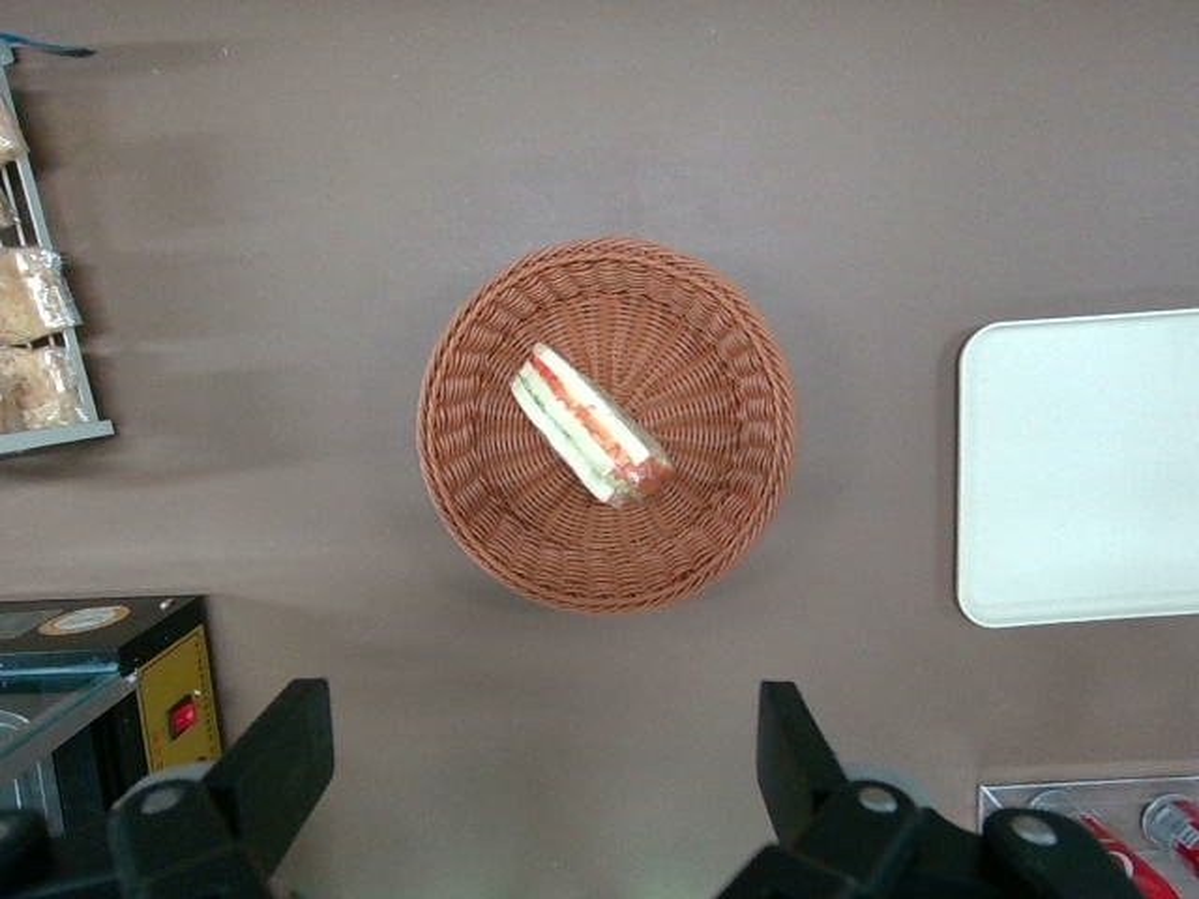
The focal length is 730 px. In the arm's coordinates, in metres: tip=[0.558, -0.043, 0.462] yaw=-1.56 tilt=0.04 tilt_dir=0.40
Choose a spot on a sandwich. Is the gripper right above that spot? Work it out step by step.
Sandwich: pixel (591, 427)
Spot straight below the gripper: (591, 471)
Gap right in the image ≈ -0.001 m
Gap up in the image ≈ 0.029 m
Image right, in the arm's axes = (cos(yaw), sin(yaw)) = (cos(-1.56), sin(-1.56)) = (0.011, -1.000)
Image up, in the arm's axes = (-sin(yaw), cos(yaw)) = (1.000, 0.011)
Move = gap right · image right + gap up · image up = -0.001 · (0.011, -1.000) + 0.029 · (1.000, 0.011) = (0.029, 0.001) m
Goal = tip + move = (0.558, -0.043) + (0.029, 0.001) = (0.587, -0.042) m
Distance to move = √(0.029² + 0.001²) = 0.029 m
Lined up (within 0.02 m)? 0.029 ≥ 0.02, so no
